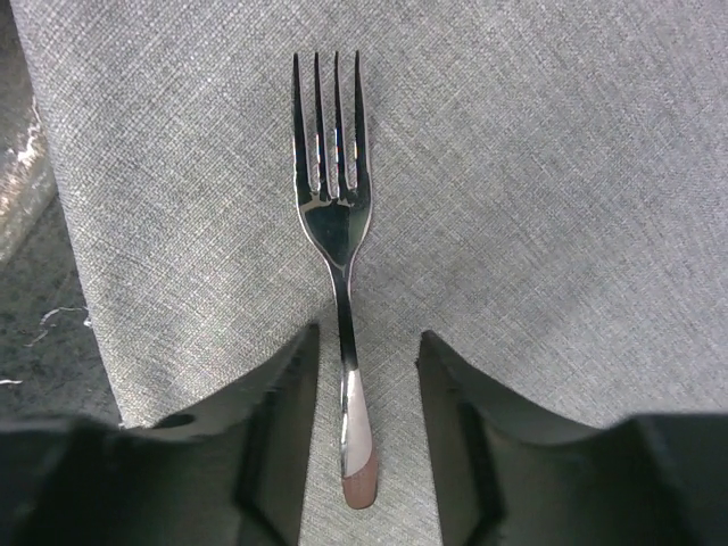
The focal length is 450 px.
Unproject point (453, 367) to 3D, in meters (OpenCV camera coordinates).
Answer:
(0.020, 0.021, 0.105)

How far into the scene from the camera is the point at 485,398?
0.09 meters

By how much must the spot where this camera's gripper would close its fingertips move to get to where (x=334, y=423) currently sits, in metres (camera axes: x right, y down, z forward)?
(-0.011, 0.035, 0.018)

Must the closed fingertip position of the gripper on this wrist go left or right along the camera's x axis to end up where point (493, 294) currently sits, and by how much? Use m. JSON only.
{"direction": "right", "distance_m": 0.046}

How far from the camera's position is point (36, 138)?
4.76 inches

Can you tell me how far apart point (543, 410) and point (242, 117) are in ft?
0.35

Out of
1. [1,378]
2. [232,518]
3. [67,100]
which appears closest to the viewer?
[232,518]

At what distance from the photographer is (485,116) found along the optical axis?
0.444ft

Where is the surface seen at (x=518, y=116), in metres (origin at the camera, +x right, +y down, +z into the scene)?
(0.046, -0.050, 0.137)

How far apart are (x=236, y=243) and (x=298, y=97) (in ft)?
0.16

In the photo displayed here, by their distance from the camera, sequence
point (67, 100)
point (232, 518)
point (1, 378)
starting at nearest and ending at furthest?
point (232, 518), point (67, 100), point (1, 378)

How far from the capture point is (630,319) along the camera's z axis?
17.1 centimetres

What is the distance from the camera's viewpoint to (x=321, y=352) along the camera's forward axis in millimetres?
155

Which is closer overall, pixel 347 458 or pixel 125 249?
pixel 125 249

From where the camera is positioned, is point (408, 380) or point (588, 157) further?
point (408, 380)

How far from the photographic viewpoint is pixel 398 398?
0.550ft

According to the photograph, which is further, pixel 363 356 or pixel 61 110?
pixel 363 356

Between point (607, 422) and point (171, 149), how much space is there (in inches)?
7.69

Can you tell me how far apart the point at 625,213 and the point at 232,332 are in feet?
0.46

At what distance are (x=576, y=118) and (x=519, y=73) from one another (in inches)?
0.96

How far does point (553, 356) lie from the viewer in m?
0.17

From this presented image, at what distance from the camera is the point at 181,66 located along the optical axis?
11.9cm

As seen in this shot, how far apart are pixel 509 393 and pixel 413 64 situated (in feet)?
0.31

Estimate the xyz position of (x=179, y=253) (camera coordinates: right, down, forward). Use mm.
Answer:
(-58, -8, 135)

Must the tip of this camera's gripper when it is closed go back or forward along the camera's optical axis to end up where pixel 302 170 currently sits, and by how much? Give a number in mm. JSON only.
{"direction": "back", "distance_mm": 19}

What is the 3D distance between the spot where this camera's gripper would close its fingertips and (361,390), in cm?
2.3

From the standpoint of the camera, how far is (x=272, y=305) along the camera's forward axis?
0.480 feet
